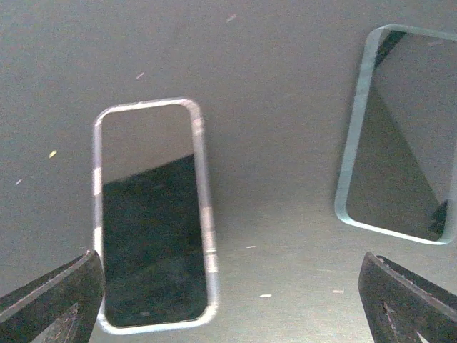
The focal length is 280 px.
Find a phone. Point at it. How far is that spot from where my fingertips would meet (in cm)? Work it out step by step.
Where the fingertips would meet: pixel (231, 270), depth ≈ 9.6 cm
Phone: pixel (154, 244), depth ≈ 18.8 cm
Ahead = object depth - fingertip depth = 18.8 - 9.6 = 9.2 cm
Right of the fingertips ≈ -5.1 cm
Down from the fingertips ≈ 1.5 cm
Distance = √(ahead² + right² + down²) = √(9.2² + (-5.1)² + 1.5²) = 10.6 cm
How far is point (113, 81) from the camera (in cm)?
21.5
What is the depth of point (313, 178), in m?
0.19
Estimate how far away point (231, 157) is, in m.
0.20
